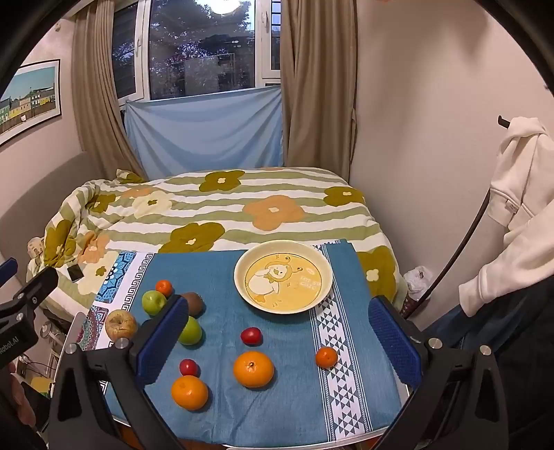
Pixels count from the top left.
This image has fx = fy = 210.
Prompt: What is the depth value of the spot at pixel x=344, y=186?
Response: 1.193 meters.

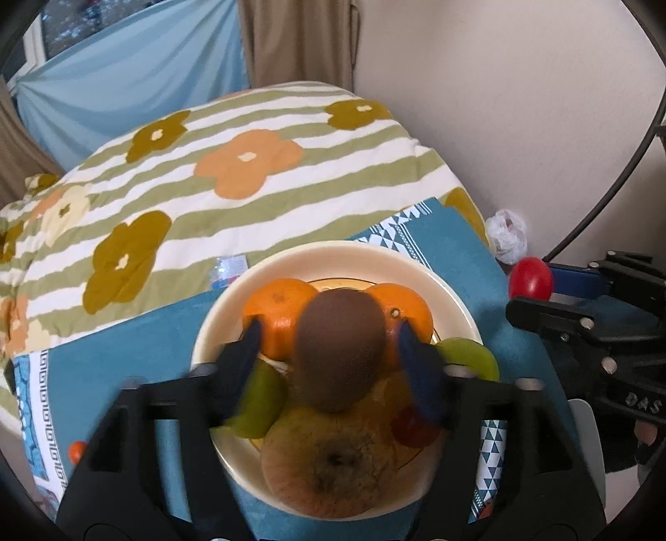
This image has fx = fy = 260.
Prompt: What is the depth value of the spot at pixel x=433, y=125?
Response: 0.775 meters.

